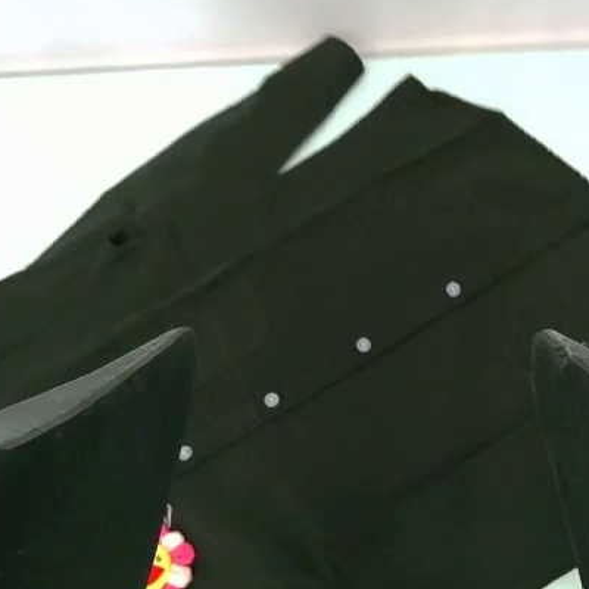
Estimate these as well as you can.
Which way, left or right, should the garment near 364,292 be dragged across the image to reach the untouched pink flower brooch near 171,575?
Left
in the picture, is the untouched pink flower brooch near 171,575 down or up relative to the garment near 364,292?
Down
